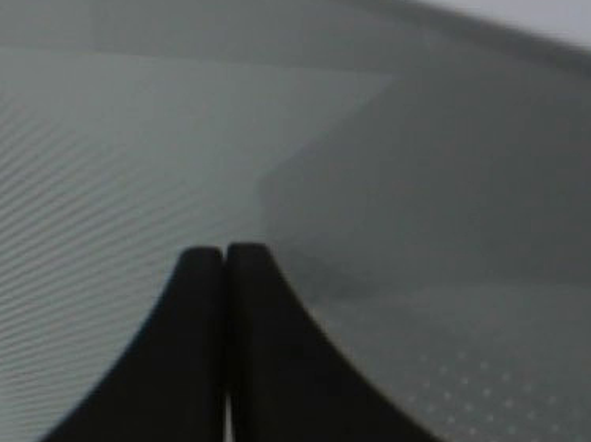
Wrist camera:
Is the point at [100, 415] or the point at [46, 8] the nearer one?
The point at [100, 415].
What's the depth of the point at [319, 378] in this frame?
8.3 centimeters.
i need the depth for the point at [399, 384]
13.1 centimeters.
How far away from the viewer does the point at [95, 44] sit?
12.5 centimeters.
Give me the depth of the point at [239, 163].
12.2 centimeters.
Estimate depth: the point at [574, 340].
10.8 centimeters.
